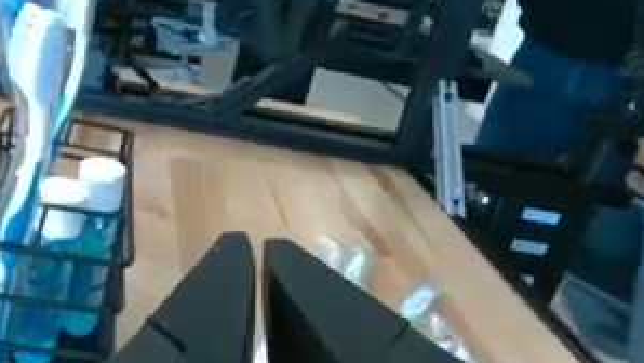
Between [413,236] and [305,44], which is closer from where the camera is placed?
[305,44]

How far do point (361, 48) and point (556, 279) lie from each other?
53.9 cm

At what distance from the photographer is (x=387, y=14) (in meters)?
0.477

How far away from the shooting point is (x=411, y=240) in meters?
0.640

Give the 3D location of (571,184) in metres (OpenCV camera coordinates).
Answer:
(0.284, 0.002, 0.881)

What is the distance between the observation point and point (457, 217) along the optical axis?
0.727 metres

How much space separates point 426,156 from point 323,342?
75.0 cm

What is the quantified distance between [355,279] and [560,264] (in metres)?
0.471

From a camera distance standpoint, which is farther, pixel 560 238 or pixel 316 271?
pixel 560 238

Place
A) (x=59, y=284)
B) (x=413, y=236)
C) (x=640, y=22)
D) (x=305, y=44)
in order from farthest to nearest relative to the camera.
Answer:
(x=640, y=22), (x=413, y=236), (x=305, y=44), (x=59, y=284)

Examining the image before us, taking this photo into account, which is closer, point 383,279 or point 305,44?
point 305,44

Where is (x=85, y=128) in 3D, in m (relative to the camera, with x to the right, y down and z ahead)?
(-0.231, -0.051, 0.656)

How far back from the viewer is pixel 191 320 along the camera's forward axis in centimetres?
7.6

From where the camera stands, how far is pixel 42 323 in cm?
31.2

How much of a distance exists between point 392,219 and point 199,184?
182 mm

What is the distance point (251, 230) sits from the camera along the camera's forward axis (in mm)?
561

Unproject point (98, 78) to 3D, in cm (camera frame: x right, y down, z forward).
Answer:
(-23.5, -10.7, 70.4)

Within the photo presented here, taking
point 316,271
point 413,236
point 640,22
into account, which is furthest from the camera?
point 640,22

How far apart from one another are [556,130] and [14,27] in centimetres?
88.3

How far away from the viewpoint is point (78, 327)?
0.319 m

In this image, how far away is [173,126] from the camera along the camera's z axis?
2.407 ft

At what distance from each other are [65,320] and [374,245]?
1.088ft

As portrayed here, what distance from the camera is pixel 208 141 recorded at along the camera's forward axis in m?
0.721
